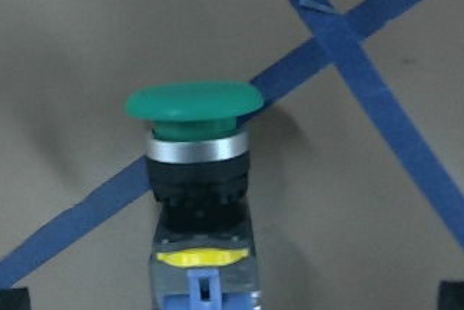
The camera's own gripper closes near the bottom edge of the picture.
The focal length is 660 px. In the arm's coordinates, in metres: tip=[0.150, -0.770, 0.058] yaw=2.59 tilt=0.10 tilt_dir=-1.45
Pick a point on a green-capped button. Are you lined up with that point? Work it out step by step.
Green-capped button: at (188, 112)
Where the gripper would land: (228, 277)
Offset right in the image ≈ -0.009 m
Offset up in the image ≈ 0.044 m
Image right, in the arm's axes = (cos(yaw), sin(yaw)) = (cos(2.59), sin(2.59)) = (-0.852, 0.524)
Image up, in the arm's axes = (-sin(yaw), cos(yaw)) = (-0.524, -0.852)
Move = offset right × image right + offset up × image up = -0.009 × (-0.852, 0.524) + 0.044 × (-0.524, -0.852) = (-0.015, -0.042) m
New position = tip + move = (0.150, -0.770) + (-0.015, -0.042) = (0.135, -0.812) m
Distance to move = √((-0.015)² + (-0.042)²) = 0.045 m
Lined up (within 0.02 m)? 0.045 ≥ 0.02, so no
